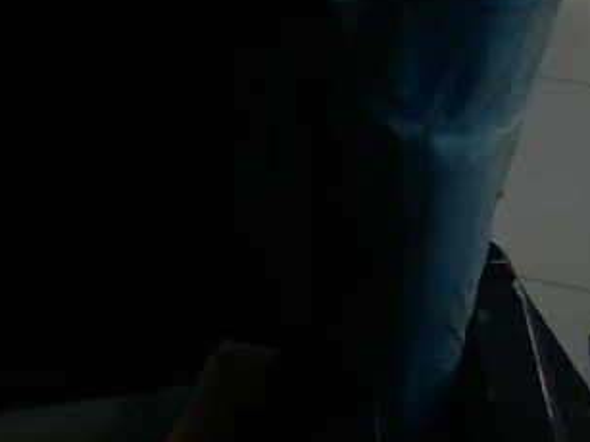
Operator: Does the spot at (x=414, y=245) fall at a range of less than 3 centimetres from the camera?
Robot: no
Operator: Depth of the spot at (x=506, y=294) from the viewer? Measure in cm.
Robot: Depth: 7.8 centimetres.
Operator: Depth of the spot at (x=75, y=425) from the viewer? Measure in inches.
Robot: The spot at (x=75, y=425) sits about 36.1 inches away.
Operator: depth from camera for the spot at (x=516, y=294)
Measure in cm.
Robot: That's 7.8 centimetres.
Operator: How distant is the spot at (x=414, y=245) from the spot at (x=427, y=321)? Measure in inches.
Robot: Approximately 0.3 inches.
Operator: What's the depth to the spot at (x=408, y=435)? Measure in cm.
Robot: Around 7.6 centimetres.
